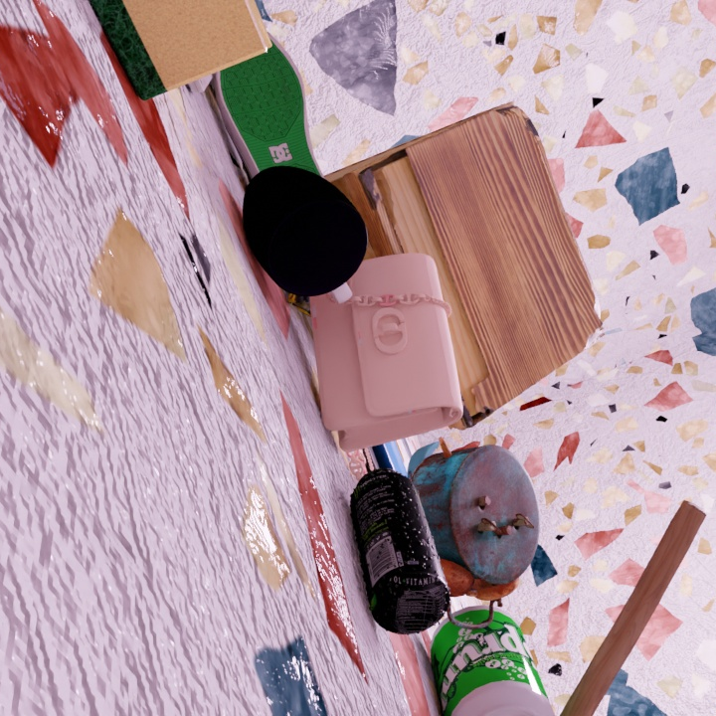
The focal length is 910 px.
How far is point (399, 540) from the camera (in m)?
0.61
